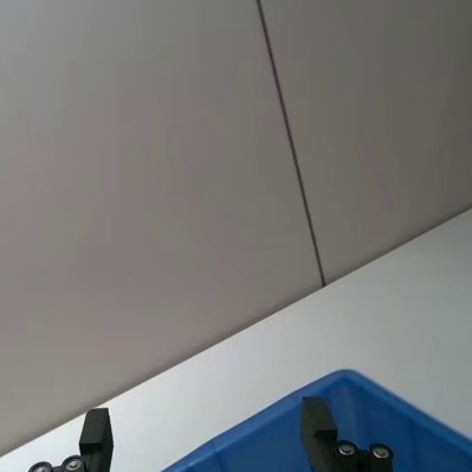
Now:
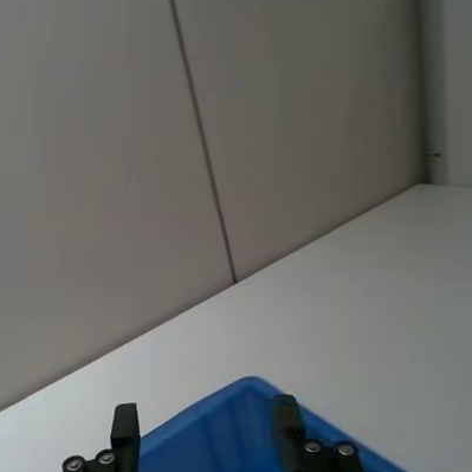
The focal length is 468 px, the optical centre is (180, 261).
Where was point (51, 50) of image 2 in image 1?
[156, 74]
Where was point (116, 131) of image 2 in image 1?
[213, 144]
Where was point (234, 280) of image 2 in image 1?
[323, 283]
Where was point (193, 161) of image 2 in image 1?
[284, 168]
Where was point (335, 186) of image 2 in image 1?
[427, 187]
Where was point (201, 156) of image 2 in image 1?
[292, 163]
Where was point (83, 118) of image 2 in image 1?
[183, 134]
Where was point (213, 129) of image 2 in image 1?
[303, 137]
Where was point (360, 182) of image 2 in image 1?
[454, 183]
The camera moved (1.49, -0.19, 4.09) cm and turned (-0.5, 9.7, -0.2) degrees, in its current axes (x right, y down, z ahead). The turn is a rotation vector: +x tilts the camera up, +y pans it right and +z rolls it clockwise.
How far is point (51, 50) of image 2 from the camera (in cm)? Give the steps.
In image 1: (156, 74)
Lens distortion: small
With the camera's turn undone = (156, 74) rotated by (0.5, -9.7, 0.2) degrees = (76, 65)
Parallax in x = 76 - 51 = 25 px
Pixels from centre = 76 - 180 = -104 px
Depth = (focal length · move right - pixels from centre · move ahead) / parallax = (468 · 1.49 - (-104) · 4.09) / 25 = (697.32 - (-425.36)) / 25 = 1122.68 / 25 = 44.9 cm
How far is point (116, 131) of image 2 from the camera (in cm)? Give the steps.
In image 1: (213, 144)
Lens distortion: small
With the camera's turn undone = (213, 144) rotated by (0.5, -9.7, 0.2) degrees = (134, 139)
Parallax in x = 134 - 116 = 18 px
Pixels from centre = 134 - 180 = -46 px
Depth = (focal length · move right - pixels from centre · move ahead) / parallax = (468 · 1.49 - (-46) · 4.09) / 18 = (697.32 - (-188.14)) / 18 = 885.46 / 18 = 49.2 cm
